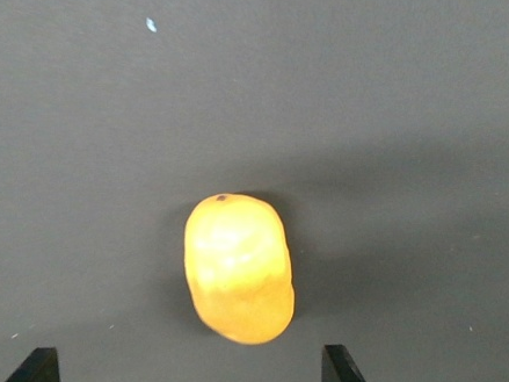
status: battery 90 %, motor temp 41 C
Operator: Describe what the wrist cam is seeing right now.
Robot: A single rounded, yellow-orange object, like a mango or potato, sits on a plain dark grey surface with a soft shadow to its right. A few tiny pale specks are scattered on the surface, and two dark gripper tips show at the bottom edge.
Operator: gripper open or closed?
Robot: Open, fingers apart.
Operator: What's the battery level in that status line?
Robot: The battery is at 90 %.
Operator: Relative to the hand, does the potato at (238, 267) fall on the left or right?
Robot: Right.
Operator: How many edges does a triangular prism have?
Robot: A triangular prism has 9 edges.
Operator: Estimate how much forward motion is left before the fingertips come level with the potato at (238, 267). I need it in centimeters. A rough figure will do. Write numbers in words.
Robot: Seven centimetres.
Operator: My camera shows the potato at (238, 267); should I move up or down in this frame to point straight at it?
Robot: Up.
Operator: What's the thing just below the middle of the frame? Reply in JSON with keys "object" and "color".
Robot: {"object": "rounded oblong item, looks like a mango or potato", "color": "yellow-orange"}
